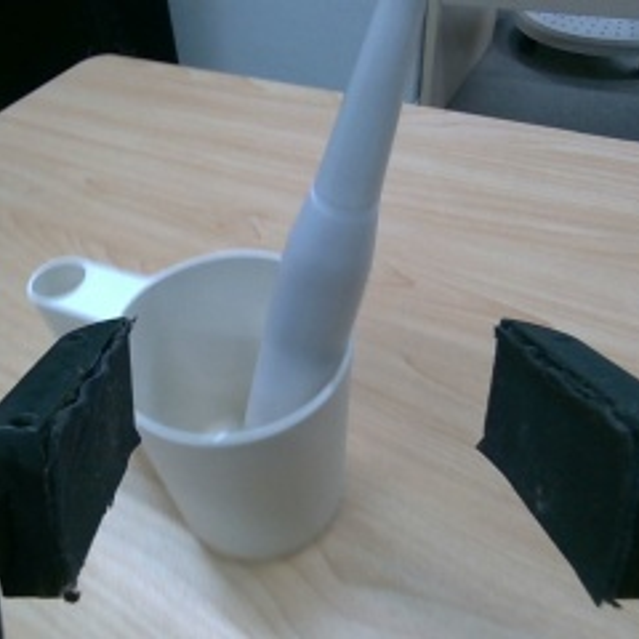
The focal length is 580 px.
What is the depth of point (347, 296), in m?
0.146
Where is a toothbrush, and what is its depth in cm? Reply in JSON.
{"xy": [328, 251], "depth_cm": 13.8}
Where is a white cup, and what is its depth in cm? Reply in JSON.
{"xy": [254, 480], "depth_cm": 16.8}
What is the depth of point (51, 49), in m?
1.132
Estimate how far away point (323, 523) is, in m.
0.224
